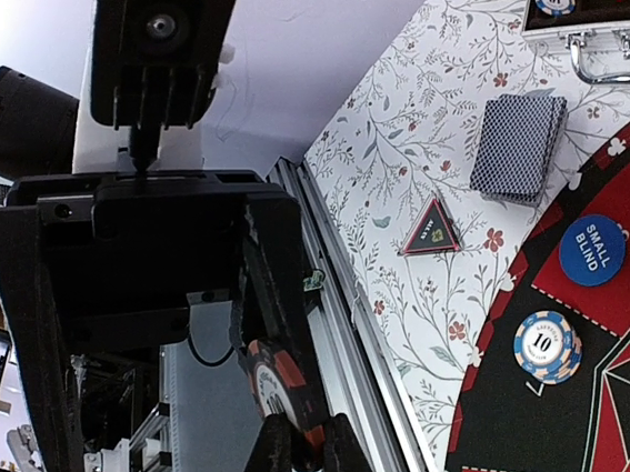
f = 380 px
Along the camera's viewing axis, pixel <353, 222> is 43.2cm out.
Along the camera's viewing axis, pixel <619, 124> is 20.9cm out.
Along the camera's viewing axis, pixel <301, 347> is 9.5cm out.
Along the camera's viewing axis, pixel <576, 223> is 21.9cm out.
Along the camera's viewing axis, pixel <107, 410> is 286.9cm out.
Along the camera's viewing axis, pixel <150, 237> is 11.8cm out.
